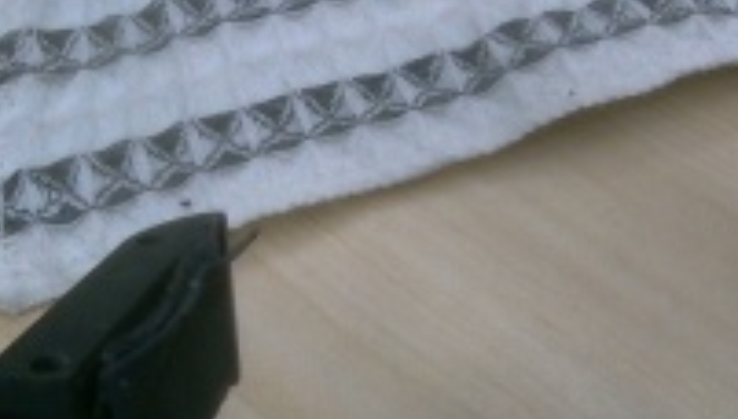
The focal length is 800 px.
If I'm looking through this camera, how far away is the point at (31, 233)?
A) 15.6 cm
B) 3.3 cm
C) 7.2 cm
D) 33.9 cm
A) 15.6 cm
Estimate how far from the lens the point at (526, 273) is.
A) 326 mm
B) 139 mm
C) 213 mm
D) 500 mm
B) 139 mm
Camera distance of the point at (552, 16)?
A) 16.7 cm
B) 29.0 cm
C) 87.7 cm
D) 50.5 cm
A) 16.7 cm
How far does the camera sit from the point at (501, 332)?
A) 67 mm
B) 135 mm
B) 135 mm
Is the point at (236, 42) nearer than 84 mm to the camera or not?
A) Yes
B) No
B) No
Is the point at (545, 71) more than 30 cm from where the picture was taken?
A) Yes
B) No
B) No
